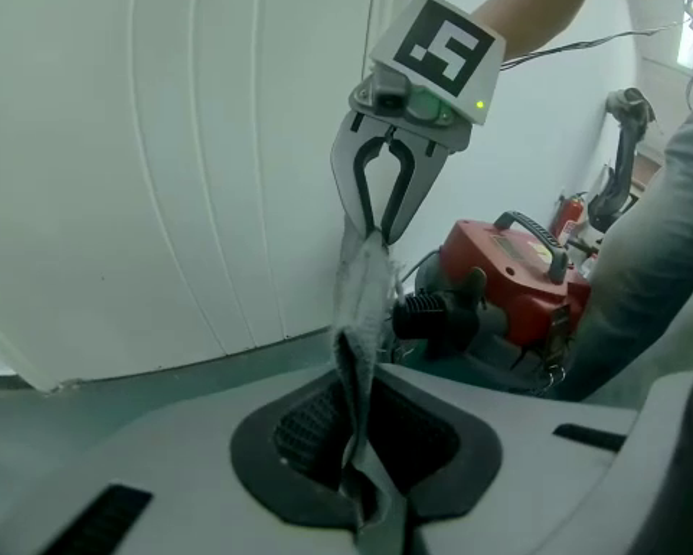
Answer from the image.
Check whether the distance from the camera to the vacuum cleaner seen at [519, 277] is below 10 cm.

no

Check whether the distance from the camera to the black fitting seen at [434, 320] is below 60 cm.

yes

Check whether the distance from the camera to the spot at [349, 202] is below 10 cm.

no

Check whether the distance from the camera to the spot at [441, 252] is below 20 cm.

no

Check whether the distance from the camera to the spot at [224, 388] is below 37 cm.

no

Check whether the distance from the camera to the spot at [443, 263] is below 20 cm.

no

